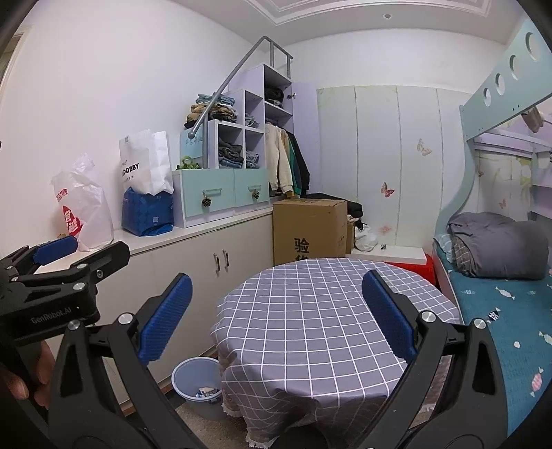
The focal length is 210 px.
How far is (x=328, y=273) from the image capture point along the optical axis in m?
0.63

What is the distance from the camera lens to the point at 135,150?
2.706 feet

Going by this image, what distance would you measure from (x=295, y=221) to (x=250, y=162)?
0.52 meters

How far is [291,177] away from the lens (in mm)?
1590

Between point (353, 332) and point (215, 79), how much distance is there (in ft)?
6.28

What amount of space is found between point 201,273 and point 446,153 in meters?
2.04

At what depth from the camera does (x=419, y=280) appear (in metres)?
0.51

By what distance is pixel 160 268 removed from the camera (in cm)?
77.3

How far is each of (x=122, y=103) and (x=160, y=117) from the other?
0.29 m

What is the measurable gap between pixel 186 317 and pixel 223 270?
0.34 m

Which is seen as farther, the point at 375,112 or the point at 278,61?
the point at 278,61

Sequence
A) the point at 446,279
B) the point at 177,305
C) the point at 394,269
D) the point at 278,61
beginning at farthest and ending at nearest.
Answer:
1. the point at 278,61
2. the point at 446,279
3. the point at 394,269
4. the point at 177,305

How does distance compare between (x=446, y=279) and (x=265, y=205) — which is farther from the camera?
(x=265, y=205)

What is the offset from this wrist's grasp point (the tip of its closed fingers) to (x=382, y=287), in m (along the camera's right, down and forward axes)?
(0.050, 0.000, -0.040)

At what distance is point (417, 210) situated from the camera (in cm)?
157.7

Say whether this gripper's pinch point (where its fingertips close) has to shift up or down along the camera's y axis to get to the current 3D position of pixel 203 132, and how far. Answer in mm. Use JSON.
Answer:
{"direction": "up", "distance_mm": 502}

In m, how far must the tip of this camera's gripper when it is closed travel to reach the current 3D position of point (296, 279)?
0.51

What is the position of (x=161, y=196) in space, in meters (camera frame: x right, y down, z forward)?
(-0.544, -0.077, 0.905)

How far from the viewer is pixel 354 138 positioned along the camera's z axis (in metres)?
1.77

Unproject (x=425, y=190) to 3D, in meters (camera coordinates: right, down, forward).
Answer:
(1.294, -0.194, 1.511)

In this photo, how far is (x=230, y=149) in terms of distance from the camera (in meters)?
1.27

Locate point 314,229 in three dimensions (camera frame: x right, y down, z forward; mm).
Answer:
(239, 102, 1323)

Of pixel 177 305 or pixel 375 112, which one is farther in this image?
pixel 375 112

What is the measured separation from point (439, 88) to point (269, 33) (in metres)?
1.84

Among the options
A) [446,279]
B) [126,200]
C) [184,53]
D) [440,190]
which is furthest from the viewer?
[440,190]

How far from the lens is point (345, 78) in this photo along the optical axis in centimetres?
170.9

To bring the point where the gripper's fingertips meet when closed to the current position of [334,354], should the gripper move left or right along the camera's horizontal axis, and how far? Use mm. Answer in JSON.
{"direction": "right", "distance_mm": 100}
